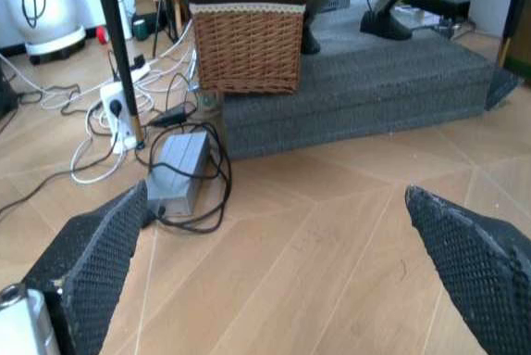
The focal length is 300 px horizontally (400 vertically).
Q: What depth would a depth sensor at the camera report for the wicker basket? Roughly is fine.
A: 0.82 metres.
